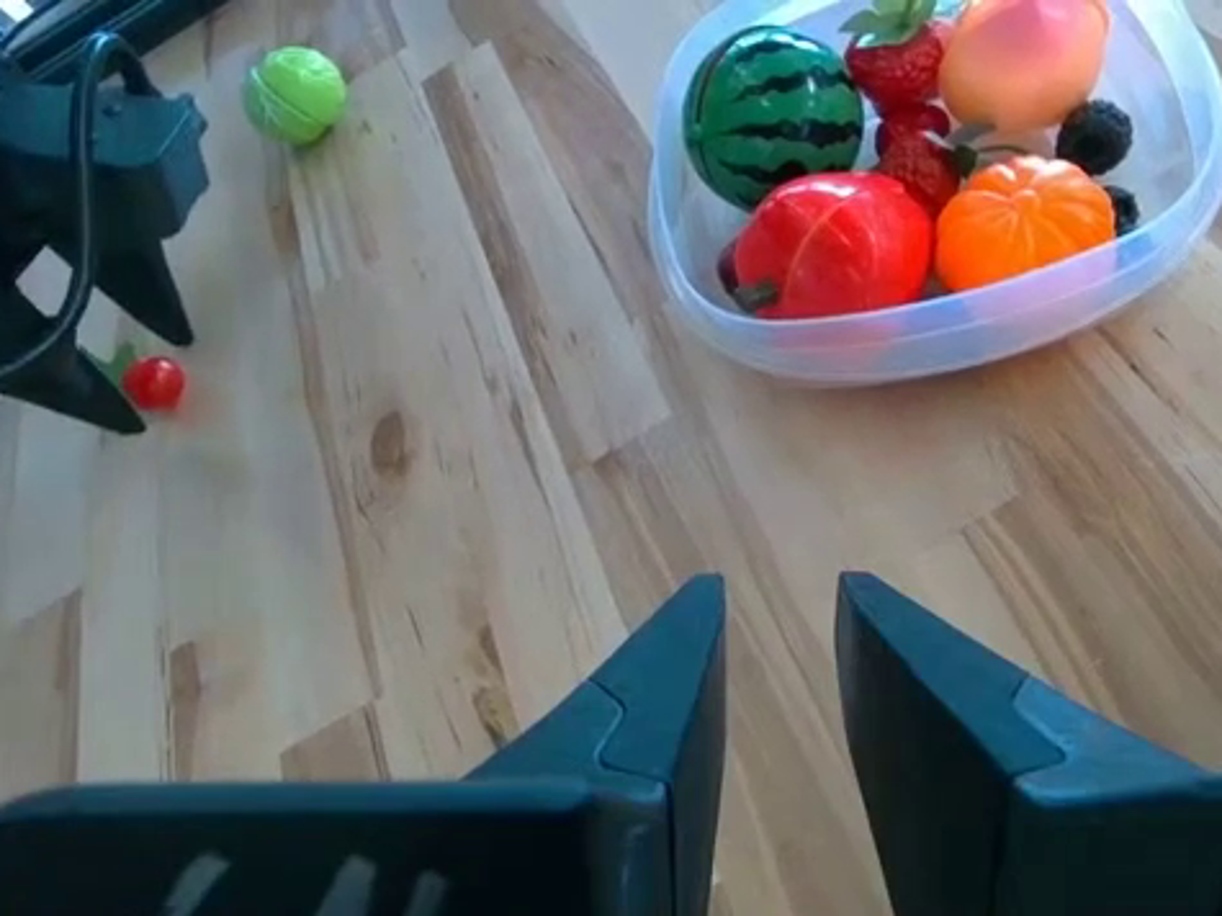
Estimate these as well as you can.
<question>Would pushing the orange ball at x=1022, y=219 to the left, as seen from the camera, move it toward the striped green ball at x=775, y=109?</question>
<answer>yes</answer>
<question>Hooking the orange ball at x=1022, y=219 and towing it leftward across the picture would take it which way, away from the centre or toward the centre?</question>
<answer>toward the centre</answer>
